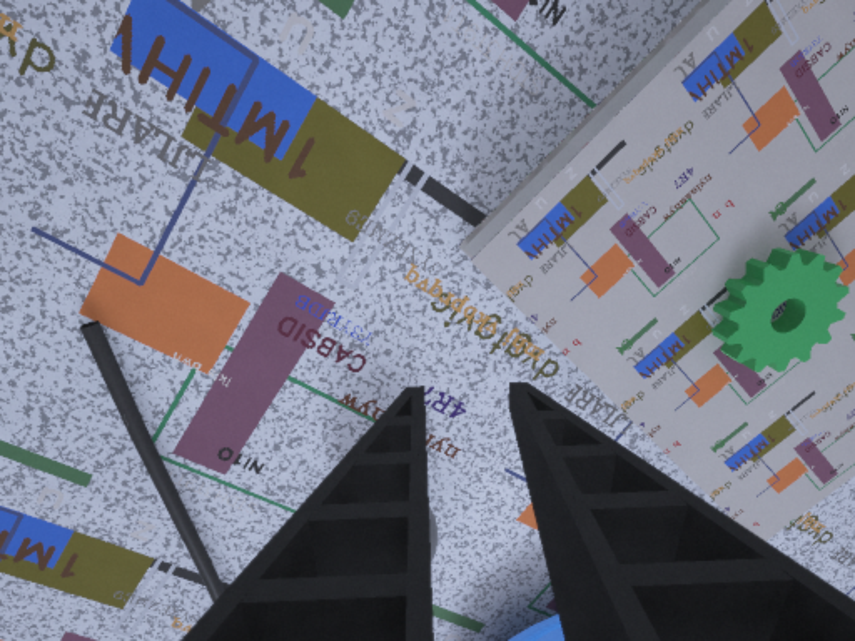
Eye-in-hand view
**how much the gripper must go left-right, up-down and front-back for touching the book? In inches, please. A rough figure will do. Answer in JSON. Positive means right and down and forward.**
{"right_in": 3, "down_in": -1, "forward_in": 2}

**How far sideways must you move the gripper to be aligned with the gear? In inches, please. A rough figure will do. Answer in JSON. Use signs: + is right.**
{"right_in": 5}

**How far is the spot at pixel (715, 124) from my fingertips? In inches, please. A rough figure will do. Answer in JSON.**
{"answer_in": 5}

